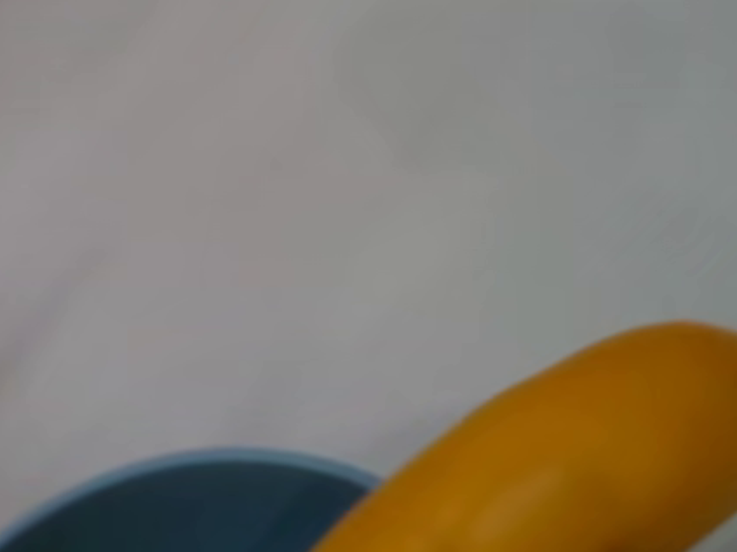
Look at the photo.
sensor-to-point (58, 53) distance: 14 in
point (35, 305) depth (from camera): 12 in
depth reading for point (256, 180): 13 in
